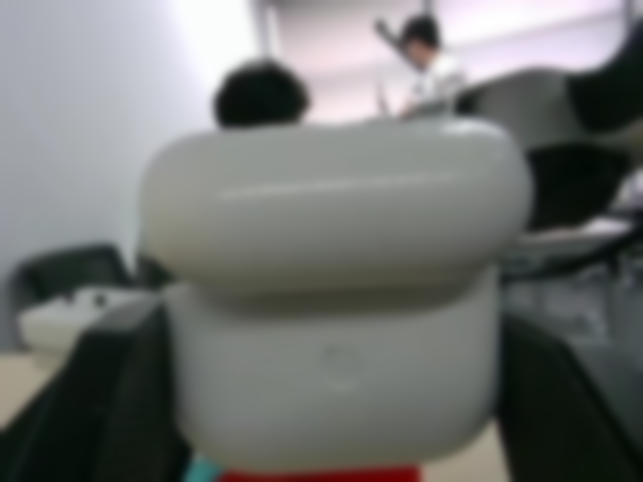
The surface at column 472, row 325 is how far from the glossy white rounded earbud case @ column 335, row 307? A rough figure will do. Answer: 2 centimetres
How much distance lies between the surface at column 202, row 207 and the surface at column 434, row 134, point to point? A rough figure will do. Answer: 3 centimetres
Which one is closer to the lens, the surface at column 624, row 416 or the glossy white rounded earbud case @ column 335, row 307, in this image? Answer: The surface at column 624, row 416
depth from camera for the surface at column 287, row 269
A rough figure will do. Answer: 8 centimetres
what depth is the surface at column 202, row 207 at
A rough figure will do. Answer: 8 centimetres
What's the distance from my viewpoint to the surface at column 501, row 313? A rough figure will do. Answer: 9 centimetres
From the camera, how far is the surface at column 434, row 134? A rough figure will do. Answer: 8 centimetres
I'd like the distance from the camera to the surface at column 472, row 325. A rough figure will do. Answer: 9 centimetres
